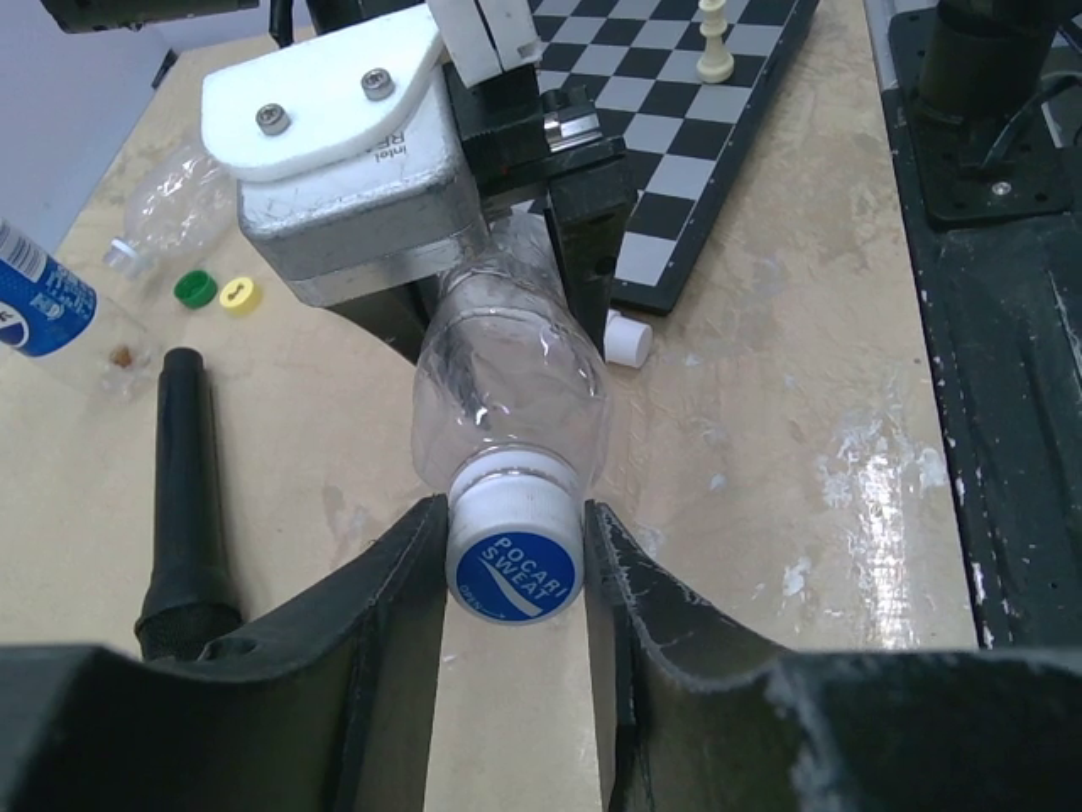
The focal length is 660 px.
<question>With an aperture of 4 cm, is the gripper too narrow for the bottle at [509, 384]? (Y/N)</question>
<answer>Y</answer>
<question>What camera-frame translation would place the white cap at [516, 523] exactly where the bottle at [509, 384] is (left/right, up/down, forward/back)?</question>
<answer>Left: 0.3 cm / up: 2.9 cm / forward: 3.1 cm</answer>
